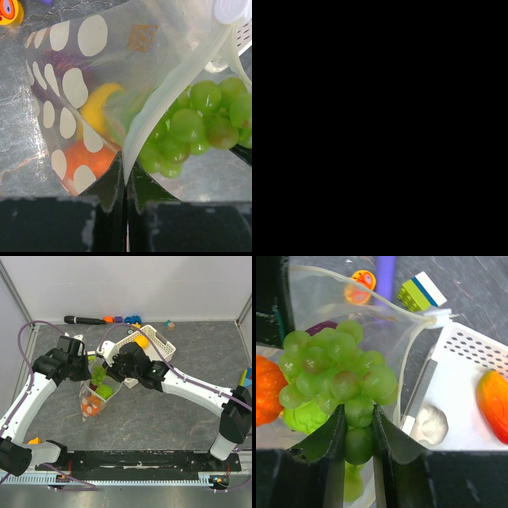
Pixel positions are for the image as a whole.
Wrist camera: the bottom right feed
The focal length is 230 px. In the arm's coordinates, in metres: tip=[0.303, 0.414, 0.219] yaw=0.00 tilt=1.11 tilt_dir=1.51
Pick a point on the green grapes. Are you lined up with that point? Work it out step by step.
Green grapes: pixel (337, 372)
Going straight down, the gripper lands at: (359, 408)
Error right in the image: about -0.016 m
Error up in the image: about 0.020 m
Image right, in the arm's axes = (cos(yaw), sin(yaw)) = (cos(0.00), sin(0.00)) = (1.000, 0.000)
Image up, in the arm's axes = (-sin(yaw), cos(yaw)) = (0.000, 1.000)
Move = error right * image right + error up * image up = -0.016 * (1.000, 0.000) + 0.020 * (0.000, 1.000) = (-0.016, 0.020) m
Target = tip + move = (0.303, 0.414) + (-0.016, 0.020) = (0.287, 0.434) m
Length of the move = sqrt((-0.016)^2 + 0.020^2) = 0.026 m
Lined up (within 0.02 m)? 0.026 >= 0.02, so no
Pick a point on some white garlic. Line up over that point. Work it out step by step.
White garlic: pixel (430, 424)
Going straight down, the gripper lands at: (359, 408)
Error right in the image: about 0.129 m
Error up in the image: about -0.002 m
Image right, in the arm's axes = (cos(yaw), sin(yaw)) = (cos(0.00), sin(0.00)) = (1.000, 0.000)
Image up, in the arm's axes = (-sin(yaw), cos(yaw)) = (0.000, 1.000)
Move = error right * image right + error up * image up = 0.129 * (1.000, 0.000) + (-0.002) * (0.000, 1.000) = (0.129, -0.002) m
Target = tip + move = (0.303, 0.414) + (0.129, -0.002) = (0.432, 0.412) m
Length of the move = sqrt(0.129^2 + (-0.002)^2) = 0.129 m
Lined up before the move (within 0.02 m)? 0.129 >= 0.02, so no
